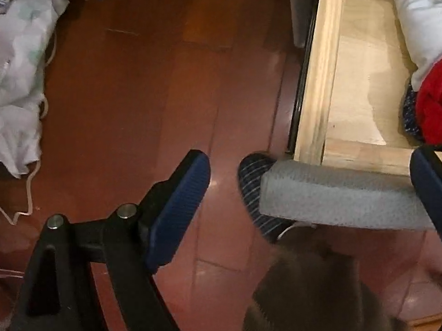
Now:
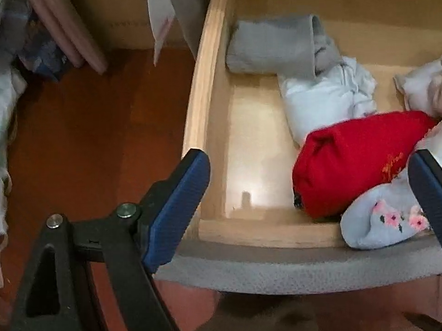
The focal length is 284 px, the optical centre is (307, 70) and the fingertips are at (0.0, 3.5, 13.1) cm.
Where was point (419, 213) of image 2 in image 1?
out of view
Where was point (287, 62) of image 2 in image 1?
out of view
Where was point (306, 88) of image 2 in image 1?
[430, 6]
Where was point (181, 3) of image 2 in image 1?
out of view
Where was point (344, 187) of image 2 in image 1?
out of view
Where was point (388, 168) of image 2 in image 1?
out of view
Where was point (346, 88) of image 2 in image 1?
out of view
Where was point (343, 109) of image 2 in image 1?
out of view
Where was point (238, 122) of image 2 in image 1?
[347, 32]
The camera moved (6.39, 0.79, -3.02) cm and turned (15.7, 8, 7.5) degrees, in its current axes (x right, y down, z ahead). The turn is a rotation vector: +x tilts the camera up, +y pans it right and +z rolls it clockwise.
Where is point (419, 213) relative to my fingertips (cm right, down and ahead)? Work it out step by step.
Match in image 1: out of view, so can't triangulate
Depth ≈ 15.4 cm
Right of the camera ≈ 7.2 cm
Down from the camera ≈ 9.1 cm
From the fingertips = (right, down, depth) − fingertips = (7.2, 9.1, 15.4) − (0.0, 3.5, 13.1) = (7.2, 5.6, 2.3) cm
Between the fingers? no
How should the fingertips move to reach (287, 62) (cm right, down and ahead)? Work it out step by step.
Match in image 1: out of view, so can't triangulate
Depth ≈ 23.5 cm
Right of the camera = (x − centre x) × depth ÷ focal length = (287 − 307) × 23.5 ÷ 284 = -1.7 cm
Down from the camera = (y − centre y) × depth ÷ focal length = (62 − 70) × 23.5 ÷ 284 = -0.7 cm
From the fingertips = (right, down, depth) − fingertips = (-1.7, -0.7, 23.5) − (0.0, 3.5, 13.1) = (-1.7, -4.2, 10.4) cm
Between the fingers? no
